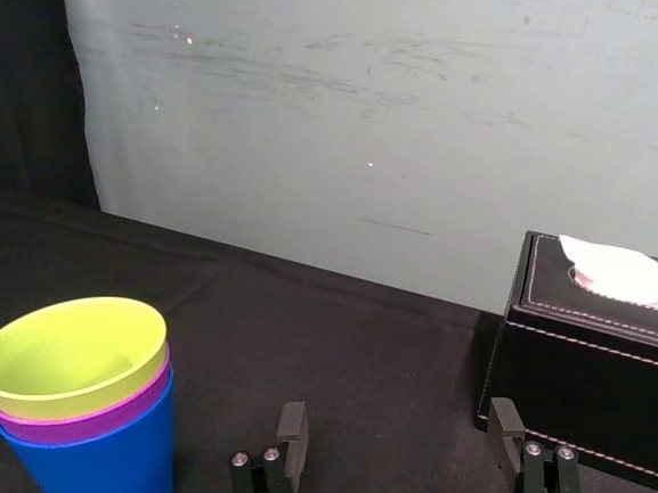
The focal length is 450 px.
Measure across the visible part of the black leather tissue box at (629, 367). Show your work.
Actual size: about 10.1 cm
Edges: (595, 466), (650, 308)
Size in pixels = sqrt((650 - 595)^2 + (466 - 308)^2) = 167 px
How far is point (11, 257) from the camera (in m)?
0.42
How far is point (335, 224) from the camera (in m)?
0.74
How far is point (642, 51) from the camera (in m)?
0.49
